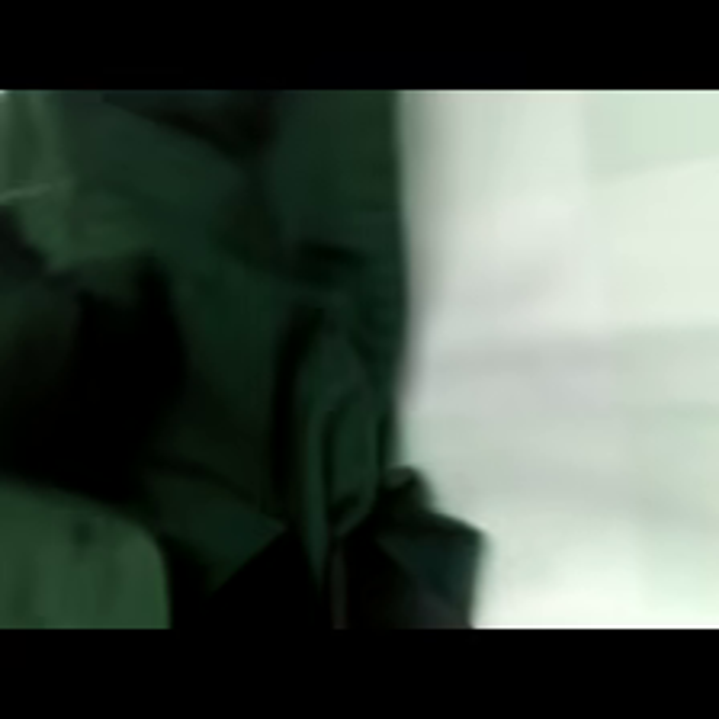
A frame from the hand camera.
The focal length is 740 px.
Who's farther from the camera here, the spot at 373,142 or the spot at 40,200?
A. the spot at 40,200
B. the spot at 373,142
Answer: A.
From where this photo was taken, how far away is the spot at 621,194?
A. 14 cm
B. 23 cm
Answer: A.
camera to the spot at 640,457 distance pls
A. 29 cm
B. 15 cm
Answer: B.
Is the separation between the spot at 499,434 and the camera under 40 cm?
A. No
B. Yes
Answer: B.
